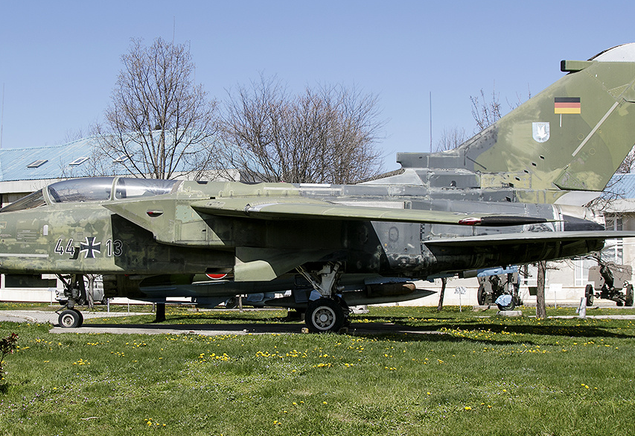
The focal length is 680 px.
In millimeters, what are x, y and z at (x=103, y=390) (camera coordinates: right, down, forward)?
(-2860, 2301, 8835)

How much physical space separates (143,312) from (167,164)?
28.0 ft

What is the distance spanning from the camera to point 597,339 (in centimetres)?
1519

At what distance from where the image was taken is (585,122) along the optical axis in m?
16.3

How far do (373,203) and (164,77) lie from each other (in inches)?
747

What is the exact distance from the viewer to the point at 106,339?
13369 millimetres

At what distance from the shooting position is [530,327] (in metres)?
18.4

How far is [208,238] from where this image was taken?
46.7 feet

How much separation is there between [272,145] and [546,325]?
17225mm

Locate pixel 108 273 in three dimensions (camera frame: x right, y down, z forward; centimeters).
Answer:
(-482, 128, 1529)

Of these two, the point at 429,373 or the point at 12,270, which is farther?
the point at 12,270

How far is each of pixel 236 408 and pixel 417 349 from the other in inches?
195

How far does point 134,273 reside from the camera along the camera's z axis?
15193mm

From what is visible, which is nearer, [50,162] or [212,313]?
[212,313]

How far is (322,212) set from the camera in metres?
12.7

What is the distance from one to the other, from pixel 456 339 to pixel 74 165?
2957 cm

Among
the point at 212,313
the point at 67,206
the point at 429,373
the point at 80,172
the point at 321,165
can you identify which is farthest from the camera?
the point at 80,172

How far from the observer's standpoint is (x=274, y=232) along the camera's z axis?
14.3 meters

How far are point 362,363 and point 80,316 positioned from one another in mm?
9428

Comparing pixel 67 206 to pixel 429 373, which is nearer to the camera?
pixel 429 373

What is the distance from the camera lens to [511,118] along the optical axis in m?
16.4

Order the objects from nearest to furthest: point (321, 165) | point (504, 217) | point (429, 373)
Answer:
1. point (429, 373)
2. point (504, 217)
3. point (321, 165)

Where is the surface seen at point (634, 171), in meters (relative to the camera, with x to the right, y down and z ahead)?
(33.97, -5.00, 74.80)
